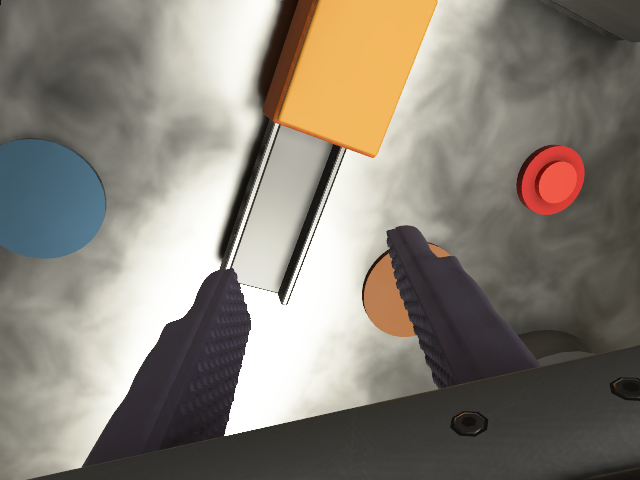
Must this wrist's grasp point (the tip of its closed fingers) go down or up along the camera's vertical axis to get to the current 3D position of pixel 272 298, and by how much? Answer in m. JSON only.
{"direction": "down", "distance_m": 0.035}

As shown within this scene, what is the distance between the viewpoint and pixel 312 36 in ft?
0.922

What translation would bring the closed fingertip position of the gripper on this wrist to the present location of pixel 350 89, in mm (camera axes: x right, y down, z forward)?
(19, -102, 110)

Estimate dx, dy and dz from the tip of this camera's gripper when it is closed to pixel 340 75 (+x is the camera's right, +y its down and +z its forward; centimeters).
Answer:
(1.3, -10.9, 10.6)

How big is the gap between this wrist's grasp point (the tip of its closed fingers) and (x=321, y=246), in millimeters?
229

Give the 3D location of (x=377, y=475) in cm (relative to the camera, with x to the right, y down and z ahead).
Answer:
(0.7, 2.8, 6.1)

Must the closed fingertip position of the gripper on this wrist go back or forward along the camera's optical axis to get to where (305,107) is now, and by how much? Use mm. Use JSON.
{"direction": "forward", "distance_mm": 108}

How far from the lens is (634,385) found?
0.064m

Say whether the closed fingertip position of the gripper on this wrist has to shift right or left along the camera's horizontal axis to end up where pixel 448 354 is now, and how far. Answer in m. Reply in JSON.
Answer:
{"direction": "right", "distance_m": 0.027}

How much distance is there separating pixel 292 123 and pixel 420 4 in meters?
0.100

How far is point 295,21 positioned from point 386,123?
90 mm

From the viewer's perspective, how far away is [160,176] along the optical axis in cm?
36.8

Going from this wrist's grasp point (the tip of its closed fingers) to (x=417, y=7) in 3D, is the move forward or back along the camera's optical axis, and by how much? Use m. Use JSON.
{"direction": "forward", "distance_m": 0.103}

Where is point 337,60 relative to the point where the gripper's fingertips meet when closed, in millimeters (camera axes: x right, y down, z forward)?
(11, -117, 103)

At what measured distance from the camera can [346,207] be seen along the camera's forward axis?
1.336 feet

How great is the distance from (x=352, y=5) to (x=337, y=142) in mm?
76

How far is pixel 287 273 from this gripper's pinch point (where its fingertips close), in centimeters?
20.6

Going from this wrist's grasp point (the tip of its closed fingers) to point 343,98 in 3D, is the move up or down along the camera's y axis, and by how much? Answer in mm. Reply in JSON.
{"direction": "up", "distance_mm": 97}

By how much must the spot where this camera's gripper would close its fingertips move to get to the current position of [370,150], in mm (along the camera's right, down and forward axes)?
(32, -69, 125)

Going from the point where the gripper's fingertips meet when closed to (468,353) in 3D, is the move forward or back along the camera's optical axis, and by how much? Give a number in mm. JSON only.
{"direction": "back", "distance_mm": 89}
